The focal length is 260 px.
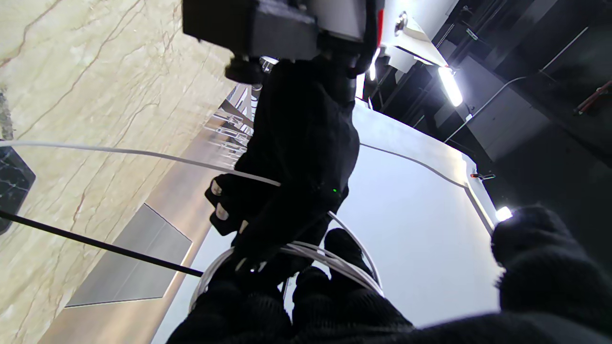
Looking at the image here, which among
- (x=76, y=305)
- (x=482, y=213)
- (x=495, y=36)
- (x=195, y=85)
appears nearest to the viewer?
(x=76, y=305)

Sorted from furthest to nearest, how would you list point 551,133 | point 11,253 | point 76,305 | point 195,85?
1. point 551,133
2. point 195,85
3. point 76,305
4. point 11,253

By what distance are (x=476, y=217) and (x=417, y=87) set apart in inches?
153.49

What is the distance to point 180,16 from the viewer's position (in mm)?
379

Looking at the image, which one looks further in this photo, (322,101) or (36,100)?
(36,100)

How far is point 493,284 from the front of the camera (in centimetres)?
88.8

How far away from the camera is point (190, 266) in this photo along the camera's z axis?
0.541 metres

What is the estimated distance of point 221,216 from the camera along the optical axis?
18.6 cm

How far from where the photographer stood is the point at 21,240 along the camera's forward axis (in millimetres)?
256

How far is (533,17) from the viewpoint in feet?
9.779

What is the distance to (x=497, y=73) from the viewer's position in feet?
10.331

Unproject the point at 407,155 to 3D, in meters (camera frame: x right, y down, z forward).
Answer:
(0.472, -0.075, 1.216)

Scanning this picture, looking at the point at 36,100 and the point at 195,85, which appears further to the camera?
the point at 195,85

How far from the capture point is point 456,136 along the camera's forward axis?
3347 mm

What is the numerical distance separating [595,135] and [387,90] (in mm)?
3164

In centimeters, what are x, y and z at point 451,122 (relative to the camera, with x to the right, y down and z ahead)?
(196.4, -67.0, 352.1)

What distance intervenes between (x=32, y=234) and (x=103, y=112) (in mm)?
147

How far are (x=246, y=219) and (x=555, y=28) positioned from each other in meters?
4.112

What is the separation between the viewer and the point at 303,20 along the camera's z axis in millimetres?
101

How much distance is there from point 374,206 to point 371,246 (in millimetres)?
167

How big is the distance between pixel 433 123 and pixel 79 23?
4.276 meters

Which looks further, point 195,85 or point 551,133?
point 551,133

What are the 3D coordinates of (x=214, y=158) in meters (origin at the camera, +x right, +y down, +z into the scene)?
(-0.269, -0.040, 0.771)
